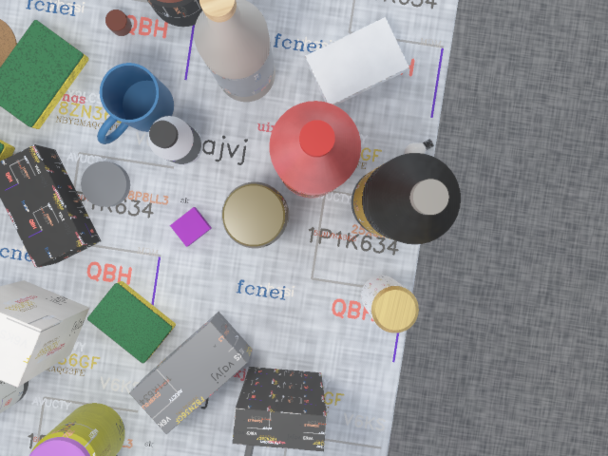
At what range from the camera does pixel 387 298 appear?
0.741 metres

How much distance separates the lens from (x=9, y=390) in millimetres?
818

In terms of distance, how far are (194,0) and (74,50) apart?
6.86 inches

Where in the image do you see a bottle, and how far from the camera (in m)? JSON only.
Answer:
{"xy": [408, 199], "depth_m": 0.584}

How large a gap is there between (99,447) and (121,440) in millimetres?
83

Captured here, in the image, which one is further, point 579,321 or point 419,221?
point 579,321

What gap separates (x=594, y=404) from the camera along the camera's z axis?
5.559ft

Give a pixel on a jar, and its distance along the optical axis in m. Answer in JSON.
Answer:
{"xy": [255, 215], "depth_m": 0.761}

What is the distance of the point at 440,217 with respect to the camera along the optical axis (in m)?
0.603

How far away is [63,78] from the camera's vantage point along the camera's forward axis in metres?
0.838

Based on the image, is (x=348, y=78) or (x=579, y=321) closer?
(x=348, y=78)

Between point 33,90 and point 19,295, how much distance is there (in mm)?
257

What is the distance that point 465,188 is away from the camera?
1680mm

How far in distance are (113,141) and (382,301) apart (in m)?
0.390

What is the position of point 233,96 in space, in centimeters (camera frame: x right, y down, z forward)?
(-8.9, -16.6, 84.2)

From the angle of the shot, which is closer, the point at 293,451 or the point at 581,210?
the point at 293,451

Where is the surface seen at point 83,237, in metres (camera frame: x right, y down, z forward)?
(-0.268, 0.011, 0.811)

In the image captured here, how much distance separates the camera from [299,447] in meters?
0.691

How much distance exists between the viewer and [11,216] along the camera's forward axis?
0.801 meters
